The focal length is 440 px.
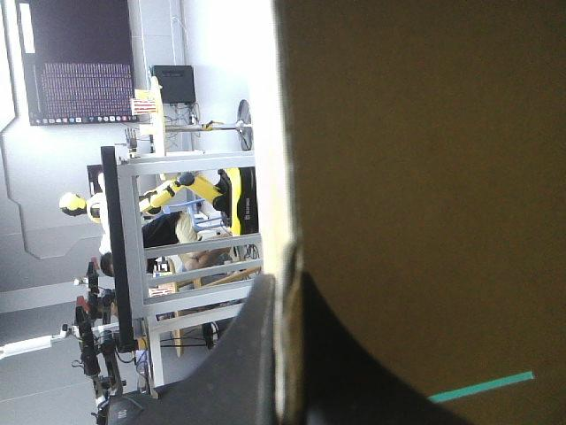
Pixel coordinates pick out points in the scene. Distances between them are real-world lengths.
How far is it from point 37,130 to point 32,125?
46 millimetres

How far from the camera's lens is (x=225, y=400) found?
6.4cm

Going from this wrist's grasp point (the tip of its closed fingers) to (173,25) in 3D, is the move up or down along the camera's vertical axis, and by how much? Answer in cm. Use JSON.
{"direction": "up", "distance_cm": 135.6}

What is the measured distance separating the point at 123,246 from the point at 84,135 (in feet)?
7.53

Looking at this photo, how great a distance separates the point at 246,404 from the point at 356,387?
0.02 metres

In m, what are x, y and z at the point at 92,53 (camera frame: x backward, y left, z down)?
(-3.203, 1.356, -0.996)

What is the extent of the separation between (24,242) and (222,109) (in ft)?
5.39

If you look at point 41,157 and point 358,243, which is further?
point 41,157

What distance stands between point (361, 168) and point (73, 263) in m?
3.30

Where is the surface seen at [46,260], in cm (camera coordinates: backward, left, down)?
(-299.0, 157.6, 47.5)

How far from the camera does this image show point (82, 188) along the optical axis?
3106 millimetres

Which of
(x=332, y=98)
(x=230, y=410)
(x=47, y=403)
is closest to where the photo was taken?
(x=230, y=410)

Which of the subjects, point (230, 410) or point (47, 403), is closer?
point (230, 410)

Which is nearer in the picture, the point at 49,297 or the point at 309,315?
the point at 309,315

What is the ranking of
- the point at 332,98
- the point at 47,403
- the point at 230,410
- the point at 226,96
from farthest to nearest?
the point at 226,96
the point at 47,403
the point at 332,98
the point at 230,410

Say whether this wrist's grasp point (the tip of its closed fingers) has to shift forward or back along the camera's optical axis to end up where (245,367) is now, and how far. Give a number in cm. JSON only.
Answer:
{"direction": "back", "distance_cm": 4.6}

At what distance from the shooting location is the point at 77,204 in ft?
6.45

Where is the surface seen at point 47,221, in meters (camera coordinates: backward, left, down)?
(-2.998, 1.575, 0.212)

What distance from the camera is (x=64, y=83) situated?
3.11 meters

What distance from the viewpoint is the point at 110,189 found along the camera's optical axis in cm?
111.5

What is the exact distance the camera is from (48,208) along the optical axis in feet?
9.86

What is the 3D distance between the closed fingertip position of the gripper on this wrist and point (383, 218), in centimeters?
4.7

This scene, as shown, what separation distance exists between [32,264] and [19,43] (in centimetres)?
149.0

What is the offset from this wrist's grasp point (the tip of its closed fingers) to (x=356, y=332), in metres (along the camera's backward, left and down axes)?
(-0.026, -0.024, 0.016)

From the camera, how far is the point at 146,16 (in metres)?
3.42

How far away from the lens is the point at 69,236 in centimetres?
305.3

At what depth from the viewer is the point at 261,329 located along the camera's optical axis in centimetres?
8.7
